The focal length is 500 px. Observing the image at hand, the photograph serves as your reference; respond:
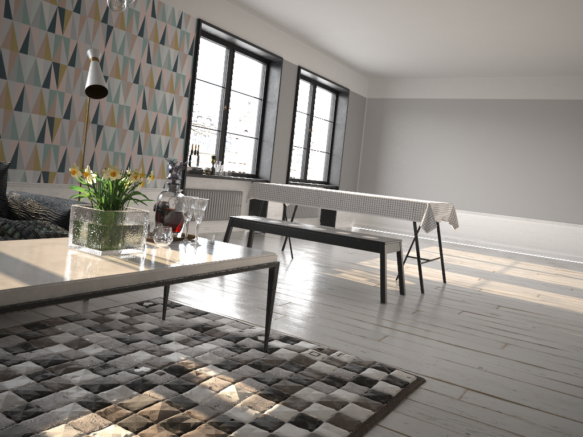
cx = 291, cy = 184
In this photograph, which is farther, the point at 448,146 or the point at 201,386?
the point at 448,146

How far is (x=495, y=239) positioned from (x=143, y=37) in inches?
263

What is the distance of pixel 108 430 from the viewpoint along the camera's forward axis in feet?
5.28

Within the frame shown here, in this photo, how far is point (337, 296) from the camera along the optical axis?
3.89 metres

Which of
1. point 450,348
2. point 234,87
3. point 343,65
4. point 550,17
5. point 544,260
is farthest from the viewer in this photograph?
point 234,87

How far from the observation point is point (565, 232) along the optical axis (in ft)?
27.0

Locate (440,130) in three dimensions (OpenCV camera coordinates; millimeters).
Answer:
(2785, -1008, 9388)

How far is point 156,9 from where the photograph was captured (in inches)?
213

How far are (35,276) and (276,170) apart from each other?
6.22 meters

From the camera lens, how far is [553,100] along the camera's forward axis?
842 cm

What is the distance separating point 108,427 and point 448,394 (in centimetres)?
143

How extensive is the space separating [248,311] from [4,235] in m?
1.46

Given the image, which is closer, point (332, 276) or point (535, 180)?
point (332, 276)

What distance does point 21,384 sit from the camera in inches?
73.0

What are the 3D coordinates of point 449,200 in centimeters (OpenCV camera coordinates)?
(290, 30, 925)

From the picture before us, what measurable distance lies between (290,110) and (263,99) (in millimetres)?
527

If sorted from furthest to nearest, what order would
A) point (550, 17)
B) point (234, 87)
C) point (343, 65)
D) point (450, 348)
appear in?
point (234, 87) → point (343, 65) → point (550, 17) → point (450, 348)

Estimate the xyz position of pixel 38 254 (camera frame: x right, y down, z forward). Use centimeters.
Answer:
(-92, 25, 183)

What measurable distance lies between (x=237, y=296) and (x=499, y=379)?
5.86 feet

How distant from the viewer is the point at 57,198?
10.5 ft

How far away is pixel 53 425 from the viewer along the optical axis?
5.25ft

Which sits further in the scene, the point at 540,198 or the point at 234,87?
the point at 234,87

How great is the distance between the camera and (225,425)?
1703 millimetres
